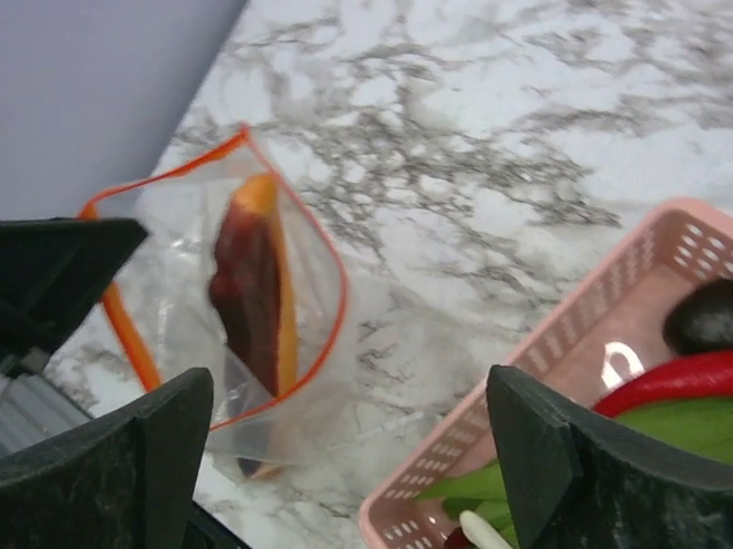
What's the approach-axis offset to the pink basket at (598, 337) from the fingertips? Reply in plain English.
The fingertips would come level with the pink basket after a forward move of 0.144 m.
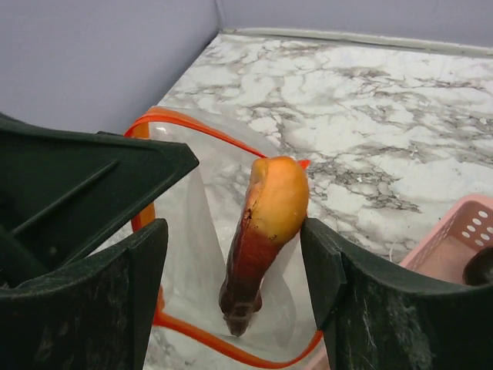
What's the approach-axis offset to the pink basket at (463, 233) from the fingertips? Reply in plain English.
The fingertips would come level with the pink basket at (463, 233) after a forward move of 0.093 m.
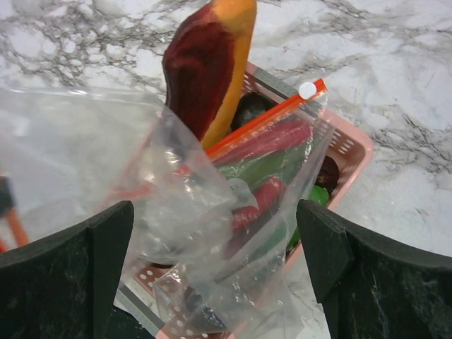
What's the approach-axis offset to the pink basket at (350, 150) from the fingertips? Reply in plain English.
The fingertips would come level with the pink basket after a forward move of 0.118 m.
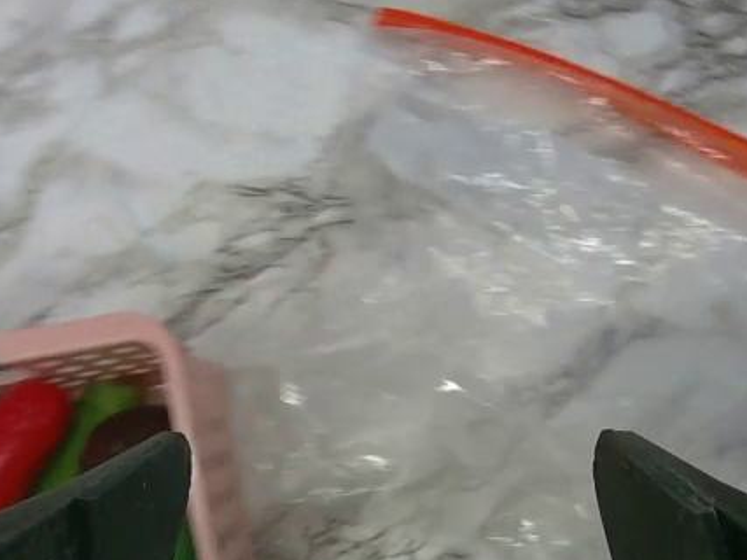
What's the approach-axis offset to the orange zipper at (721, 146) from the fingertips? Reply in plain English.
The fingertips would come level with the orange zipper after a forward move of 0.204 m.
